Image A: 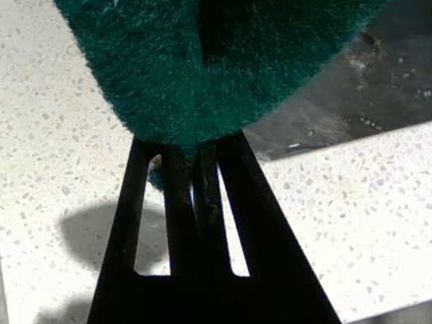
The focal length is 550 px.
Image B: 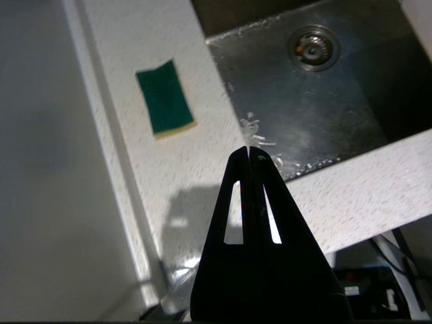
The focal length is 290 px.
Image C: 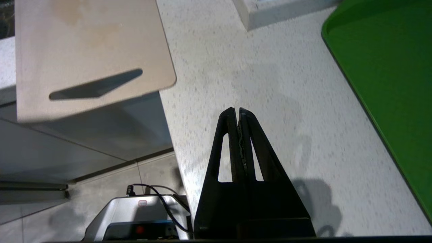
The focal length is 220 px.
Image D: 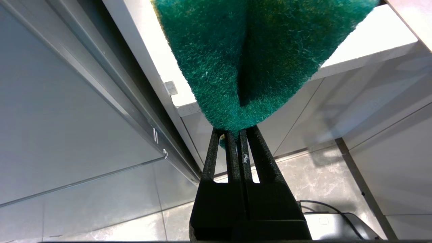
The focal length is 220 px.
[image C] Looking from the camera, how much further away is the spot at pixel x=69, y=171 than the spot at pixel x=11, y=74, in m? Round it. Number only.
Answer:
0.54
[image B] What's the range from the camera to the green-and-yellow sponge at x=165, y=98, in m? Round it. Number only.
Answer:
0.42
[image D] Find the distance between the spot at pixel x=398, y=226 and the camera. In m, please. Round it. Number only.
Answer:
0.89
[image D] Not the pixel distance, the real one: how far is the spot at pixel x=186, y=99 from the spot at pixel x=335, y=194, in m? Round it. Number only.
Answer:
0.97
